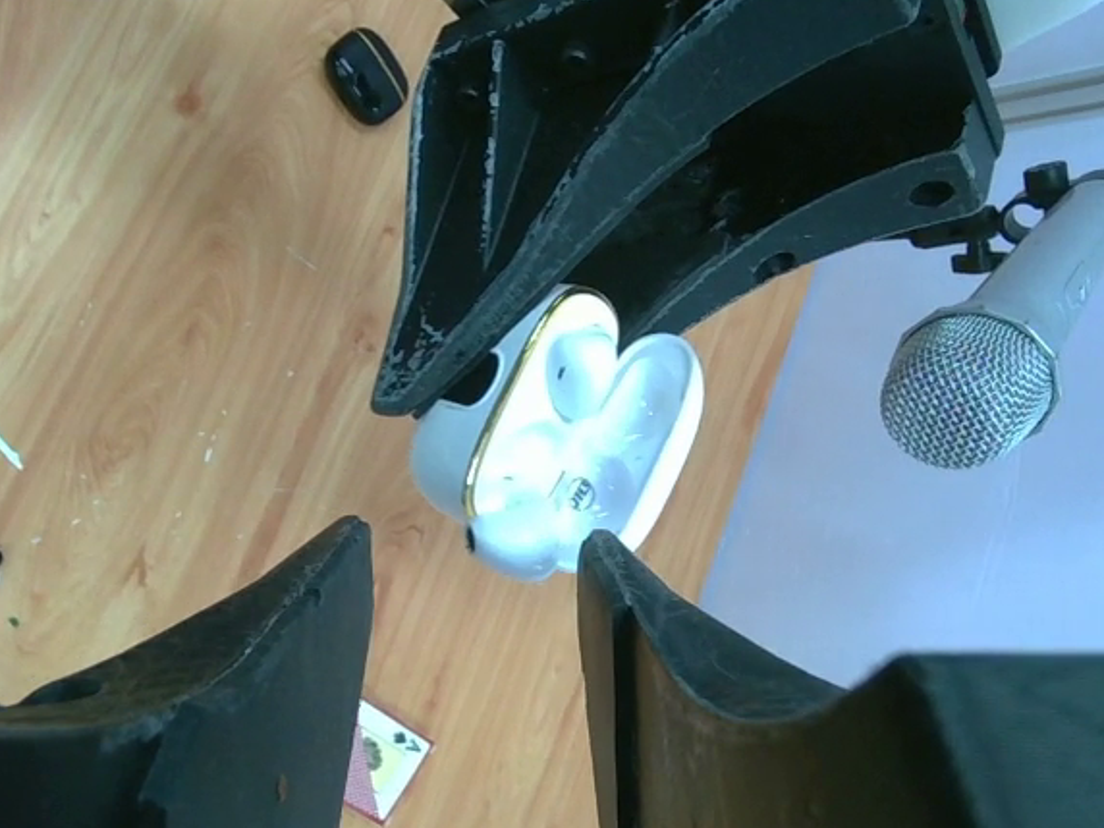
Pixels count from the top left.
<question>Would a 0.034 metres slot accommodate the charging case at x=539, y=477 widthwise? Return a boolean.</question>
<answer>False</answer>
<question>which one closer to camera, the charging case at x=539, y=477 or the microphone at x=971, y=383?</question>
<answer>charging case</answer>
